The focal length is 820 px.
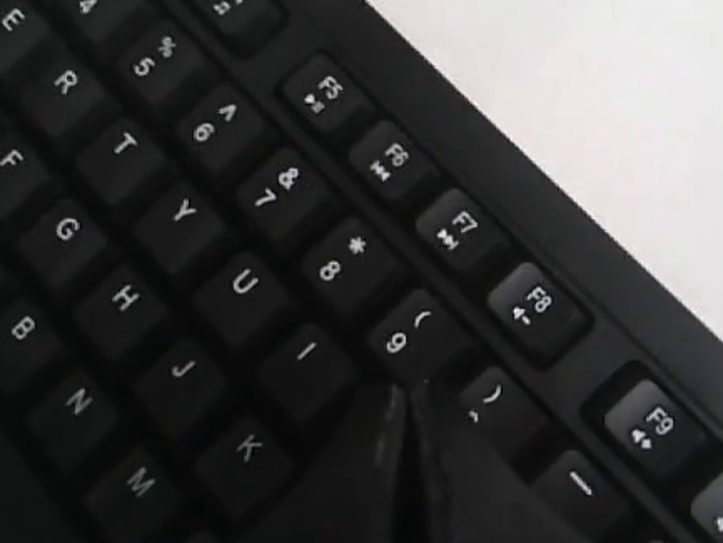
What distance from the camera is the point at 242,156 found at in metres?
0.158

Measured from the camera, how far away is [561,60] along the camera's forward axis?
0.174 metres

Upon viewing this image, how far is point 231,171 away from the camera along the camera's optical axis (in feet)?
0.518

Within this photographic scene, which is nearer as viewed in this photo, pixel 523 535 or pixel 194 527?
pixel 523 535

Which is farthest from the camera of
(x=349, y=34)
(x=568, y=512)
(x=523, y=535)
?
(x=349, y=34)

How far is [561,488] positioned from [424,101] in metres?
0.074

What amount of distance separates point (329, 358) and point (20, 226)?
0.218 ft

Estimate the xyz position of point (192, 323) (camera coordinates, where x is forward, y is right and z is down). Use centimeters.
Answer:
(15.4, -3.1, 1.0)

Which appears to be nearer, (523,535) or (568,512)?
(523,535)

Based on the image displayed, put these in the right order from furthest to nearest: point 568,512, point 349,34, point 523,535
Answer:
point 349,34
point 568,512
point 523,535

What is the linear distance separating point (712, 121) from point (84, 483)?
5.57 inches

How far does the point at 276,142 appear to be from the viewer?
0.158 m

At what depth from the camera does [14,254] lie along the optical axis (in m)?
0.162

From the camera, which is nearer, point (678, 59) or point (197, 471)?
point (197, 471)

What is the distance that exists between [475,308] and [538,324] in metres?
0.011

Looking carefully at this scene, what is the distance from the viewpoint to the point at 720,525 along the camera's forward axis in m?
0.135

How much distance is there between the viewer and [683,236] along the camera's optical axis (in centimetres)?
16.3

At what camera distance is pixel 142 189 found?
160 mm

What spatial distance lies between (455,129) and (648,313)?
4.8 centimetres

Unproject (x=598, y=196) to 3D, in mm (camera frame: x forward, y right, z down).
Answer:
(166, 48, -15)

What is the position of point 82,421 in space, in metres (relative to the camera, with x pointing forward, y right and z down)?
(0.154, -0.051, 0.027)

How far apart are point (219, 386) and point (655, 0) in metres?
0.121

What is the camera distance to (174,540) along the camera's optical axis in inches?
5.81
